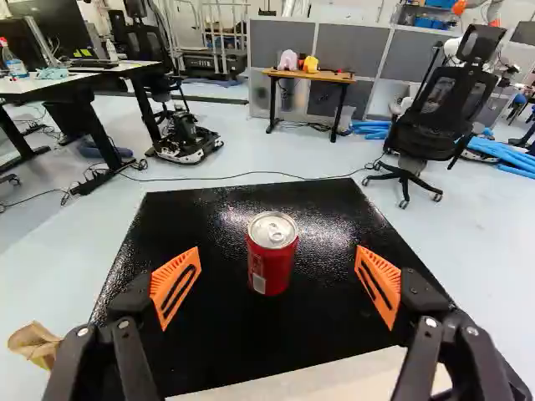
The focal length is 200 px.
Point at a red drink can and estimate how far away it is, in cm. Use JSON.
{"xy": [272, 255], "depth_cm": 20.7}
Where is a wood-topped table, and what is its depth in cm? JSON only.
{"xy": [313, 75], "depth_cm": 215.5}
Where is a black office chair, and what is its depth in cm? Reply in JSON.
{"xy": [443, 109], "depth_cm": 130.8}
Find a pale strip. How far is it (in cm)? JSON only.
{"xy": [318, 377], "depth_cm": 20.2}
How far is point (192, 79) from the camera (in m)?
4.601
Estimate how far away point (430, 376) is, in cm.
8.0
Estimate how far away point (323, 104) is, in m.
2.729
